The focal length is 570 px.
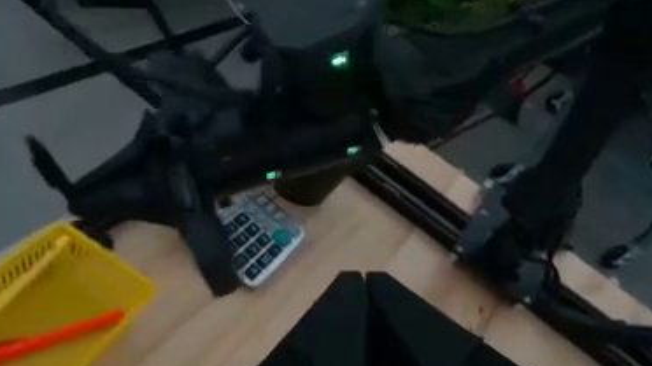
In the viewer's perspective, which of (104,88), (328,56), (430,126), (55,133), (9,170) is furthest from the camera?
(104,88)

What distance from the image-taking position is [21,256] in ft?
1.555

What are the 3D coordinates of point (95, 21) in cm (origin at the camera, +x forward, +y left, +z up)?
(231.3, 93.9, 65.5)

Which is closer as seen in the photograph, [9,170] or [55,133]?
[9,170]

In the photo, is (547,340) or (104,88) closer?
(547,340)

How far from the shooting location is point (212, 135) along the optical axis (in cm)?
34.1

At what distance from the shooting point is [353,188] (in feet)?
2.625

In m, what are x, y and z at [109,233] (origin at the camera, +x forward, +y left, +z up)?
(0.585, 0.226, -0.053)

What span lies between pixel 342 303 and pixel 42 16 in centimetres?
246.4

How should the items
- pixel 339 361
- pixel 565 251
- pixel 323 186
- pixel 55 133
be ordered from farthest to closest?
pixel 55 133
pixel 565 251
pixel 323 186
pixel 339 361

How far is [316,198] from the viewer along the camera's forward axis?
722mm

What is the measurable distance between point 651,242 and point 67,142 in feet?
7.670

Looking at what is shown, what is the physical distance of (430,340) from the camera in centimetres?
7.5

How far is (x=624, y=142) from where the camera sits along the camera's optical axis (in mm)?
3390

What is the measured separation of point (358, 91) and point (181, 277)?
1.067ft

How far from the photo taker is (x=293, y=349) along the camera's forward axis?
0.236 ft

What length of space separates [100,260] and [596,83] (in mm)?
496

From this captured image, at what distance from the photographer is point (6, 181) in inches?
62.53

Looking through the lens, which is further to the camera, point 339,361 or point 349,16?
point 349,16

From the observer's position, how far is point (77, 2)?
2.364m

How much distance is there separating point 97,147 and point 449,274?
1415 millimetres

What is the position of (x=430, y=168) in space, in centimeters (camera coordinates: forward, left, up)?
(89.7, -16.3, 2.1)

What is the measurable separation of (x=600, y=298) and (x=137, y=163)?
2.371 ft
